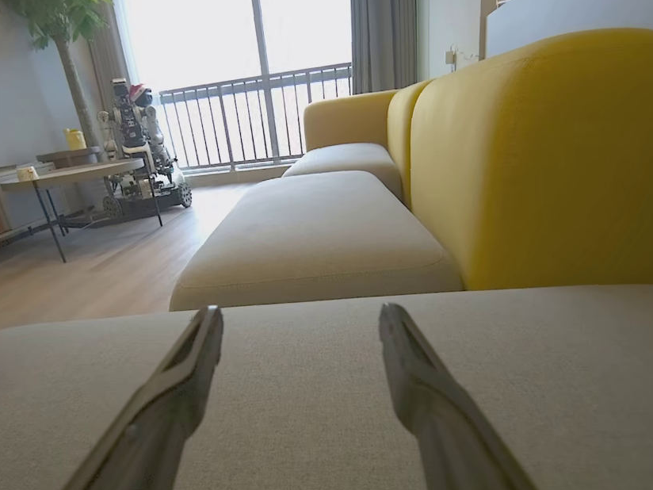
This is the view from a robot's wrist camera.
Would you say the side table near (72, 175) sits under 1 m away from the camera?
No

Estimate the distance between the camera and pixel (438, 10).
2.26 m

What depth would a depth sensor at the camera report for pixel (211, 170)?
3.62 m

Of pixel (472, 47) and pixel (70, 360), which lies nearer to the camera?
Pixel (70, 360)

Can you tell how much farther the camera is from pixel (315, 132) than from pixel (35, 368)?
2.23 m

